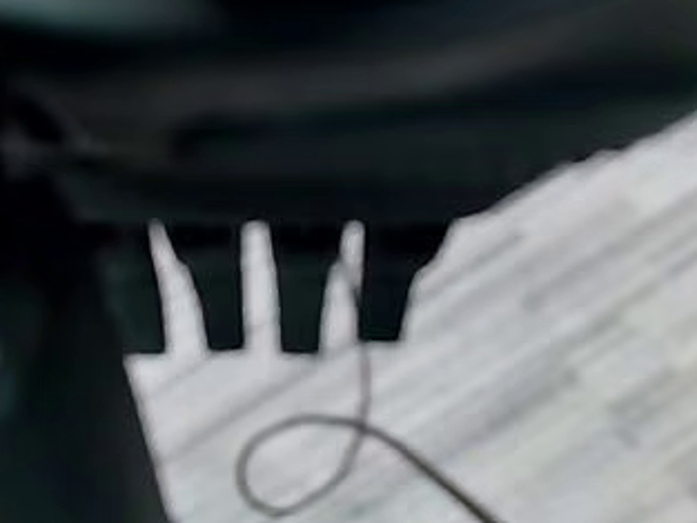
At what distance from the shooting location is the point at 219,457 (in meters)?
0.669

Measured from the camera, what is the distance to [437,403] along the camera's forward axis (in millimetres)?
671

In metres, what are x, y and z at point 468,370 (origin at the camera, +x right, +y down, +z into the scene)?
(0.122, 0.112, 0.685)

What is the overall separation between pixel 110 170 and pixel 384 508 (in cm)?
61.8

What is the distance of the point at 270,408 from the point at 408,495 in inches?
6.57

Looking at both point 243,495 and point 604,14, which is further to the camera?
point 243,495

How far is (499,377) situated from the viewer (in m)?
0.680

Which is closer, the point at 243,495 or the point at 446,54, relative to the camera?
the point at 446,54

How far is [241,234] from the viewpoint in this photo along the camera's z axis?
0.109 m

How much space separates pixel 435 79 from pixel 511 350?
0.663m

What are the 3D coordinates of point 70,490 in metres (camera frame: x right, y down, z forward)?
(-0.026, 0.021, 0.059)

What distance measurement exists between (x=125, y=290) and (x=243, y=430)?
22.83 inches

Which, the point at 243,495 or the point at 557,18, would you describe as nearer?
the point at 557,18

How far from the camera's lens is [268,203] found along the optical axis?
0.076 meters

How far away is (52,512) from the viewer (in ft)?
0.187

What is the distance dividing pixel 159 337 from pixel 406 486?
54.4 centimetres

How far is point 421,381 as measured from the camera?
681mm

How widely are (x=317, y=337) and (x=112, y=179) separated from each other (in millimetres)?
81

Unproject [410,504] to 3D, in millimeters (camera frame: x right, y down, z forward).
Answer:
(61, 234, 628)

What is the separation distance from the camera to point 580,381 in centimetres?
67.7

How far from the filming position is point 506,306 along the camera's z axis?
0.713 meters
